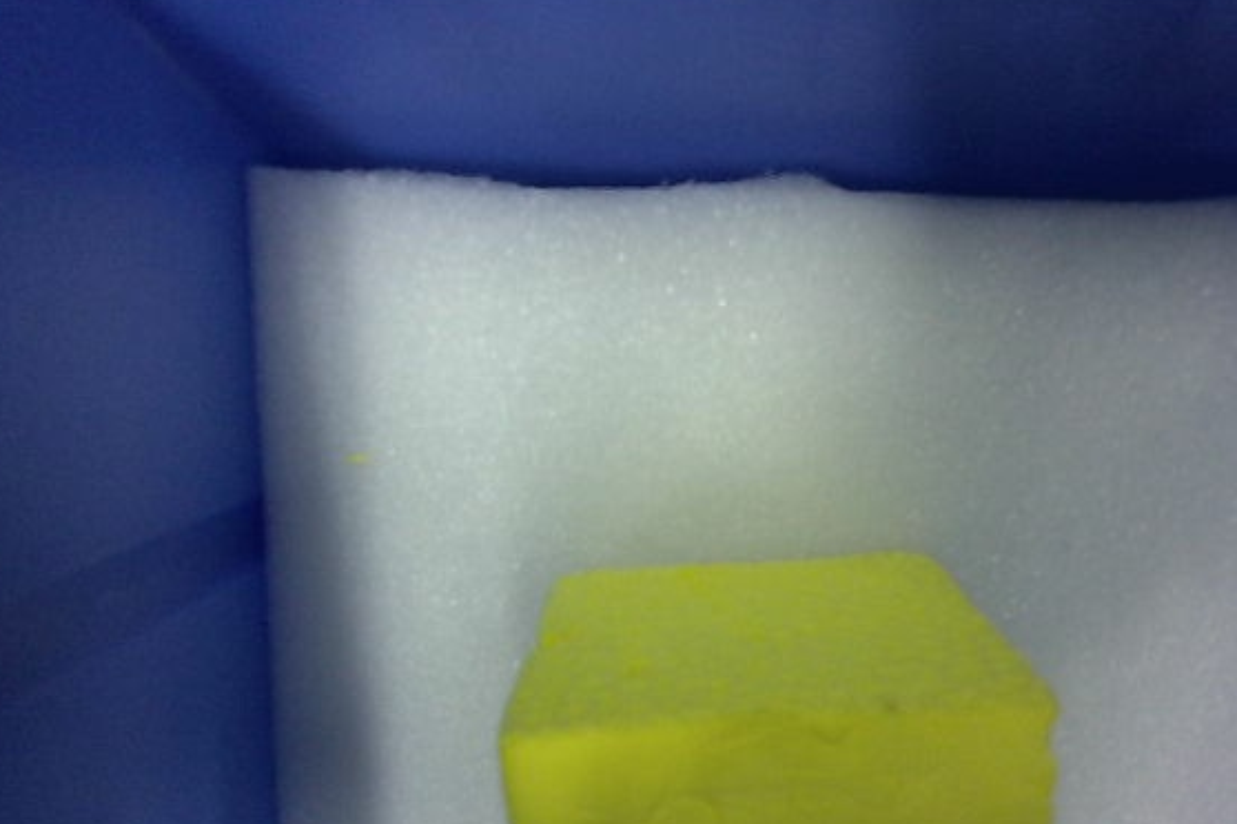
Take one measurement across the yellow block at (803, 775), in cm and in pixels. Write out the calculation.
Actual size ≈ 6.5 cm
Edge pixels: (506, 775), (1051, 775)
Size in the image = 1051 − 506 = 545 px
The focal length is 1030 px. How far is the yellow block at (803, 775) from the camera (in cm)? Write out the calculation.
Distance = focal length × actual size / size in the image = 1030 × 6.5 / 545 = 12.3 cm
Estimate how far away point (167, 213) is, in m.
0.154
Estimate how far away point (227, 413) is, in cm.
17.2
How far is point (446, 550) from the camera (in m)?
0.186
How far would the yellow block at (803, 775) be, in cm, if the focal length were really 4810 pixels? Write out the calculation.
Distance = focal length × actual size / size in the image = 4810 × 6.5 / 545 = 57.4 cm
